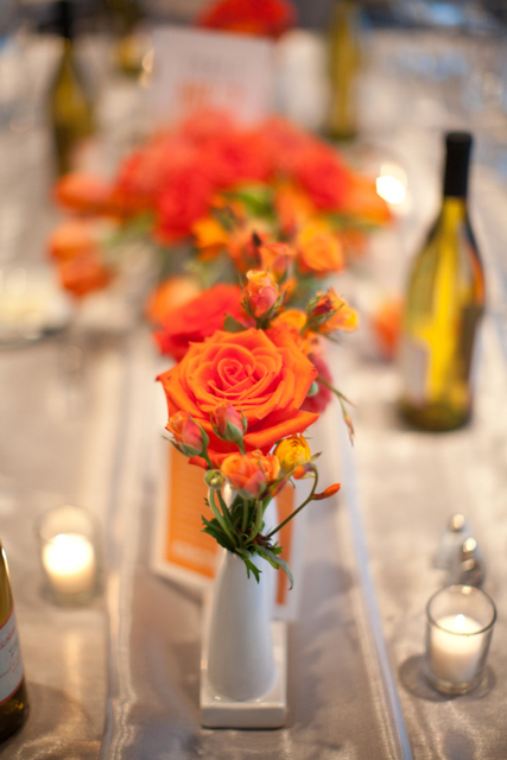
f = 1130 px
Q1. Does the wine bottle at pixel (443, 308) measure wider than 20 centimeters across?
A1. no

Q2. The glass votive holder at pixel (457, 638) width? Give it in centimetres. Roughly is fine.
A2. 5 centimeters

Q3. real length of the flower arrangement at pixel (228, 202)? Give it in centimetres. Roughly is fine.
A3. 34 centimeters

